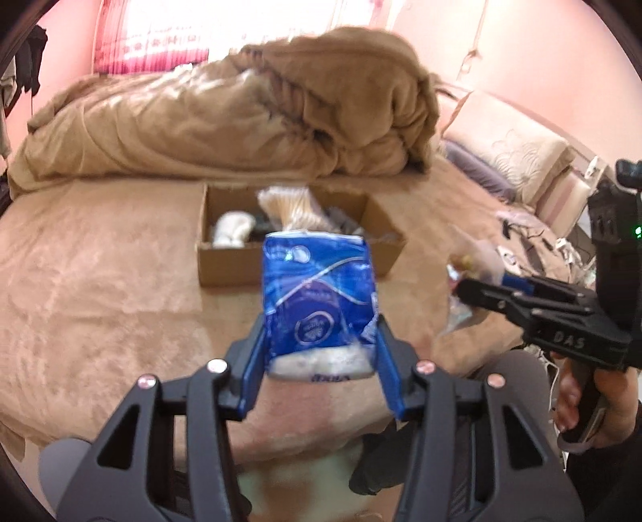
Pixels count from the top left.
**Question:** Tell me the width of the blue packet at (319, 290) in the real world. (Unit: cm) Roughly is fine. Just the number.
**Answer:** 5

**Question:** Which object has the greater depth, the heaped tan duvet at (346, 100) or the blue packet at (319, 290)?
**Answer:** heaped tan duvet

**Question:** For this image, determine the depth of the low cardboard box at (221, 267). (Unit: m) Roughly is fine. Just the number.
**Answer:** 0.24

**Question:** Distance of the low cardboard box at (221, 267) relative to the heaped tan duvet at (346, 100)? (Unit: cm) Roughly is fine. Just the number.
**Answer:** 37

